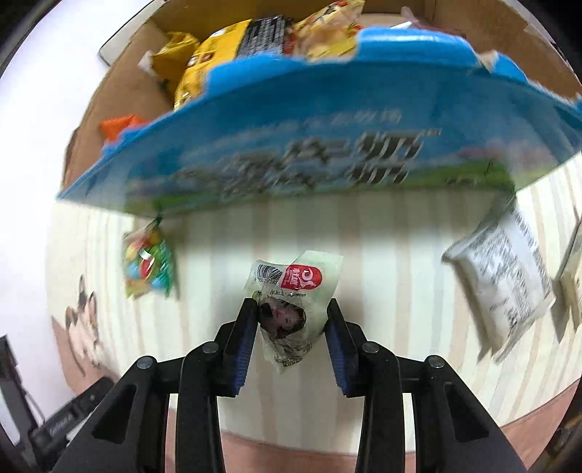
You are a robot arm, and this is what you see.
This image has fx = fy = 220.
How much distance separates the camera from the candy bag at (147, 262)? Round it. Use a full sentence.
From where the picture was taken, the candy bag at (147, 262) is about 0.17 meters away.
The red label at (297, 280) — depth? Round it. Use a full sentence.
The picture puts the red label at (297, 280) at a depth of 0.11 meters.
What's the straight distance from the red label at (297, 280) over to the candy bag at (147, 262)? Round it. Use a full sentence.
The estimated distance from the candy bag at (147, 262) to the red label at (297, 280) is 0.14 meters.
